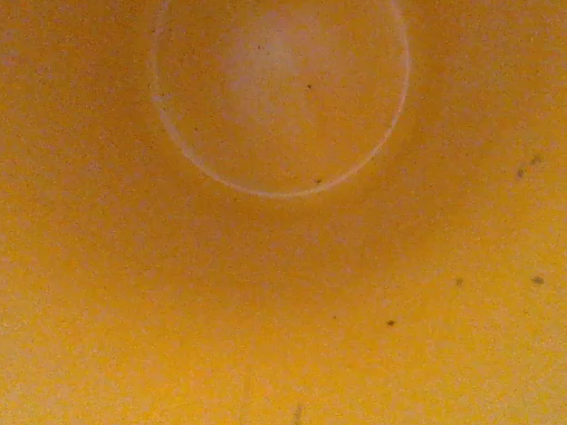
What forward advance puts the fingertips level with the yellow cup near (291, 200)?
Roughly 3.0 cm.

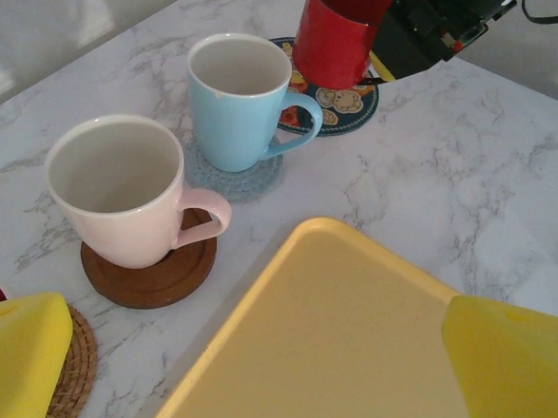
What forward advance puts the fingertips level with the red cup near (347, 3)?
Roughly 35.0 cm.

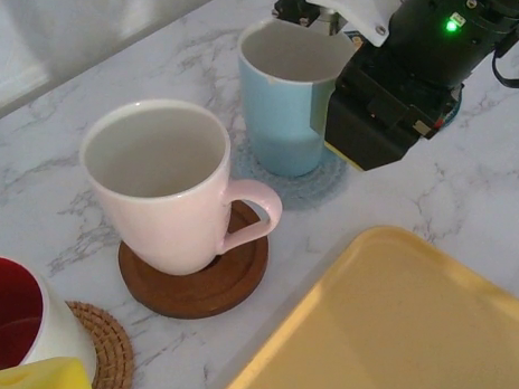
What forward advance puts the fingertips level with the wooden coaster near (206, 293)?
Roughly 18.3 cm.

